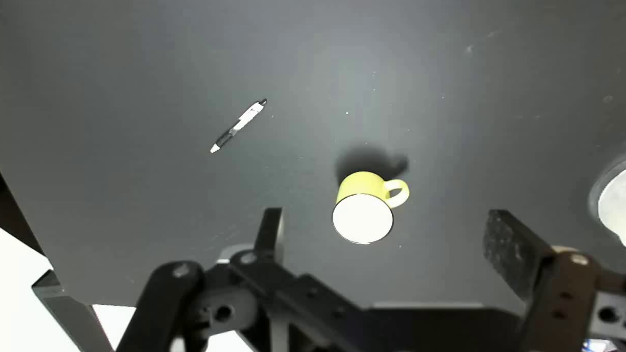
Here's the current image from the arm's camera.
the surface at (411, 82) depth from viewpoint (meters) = 0.554
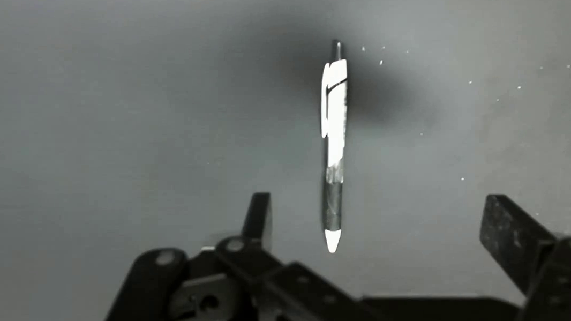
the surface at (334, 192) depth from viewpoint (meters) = 0.255
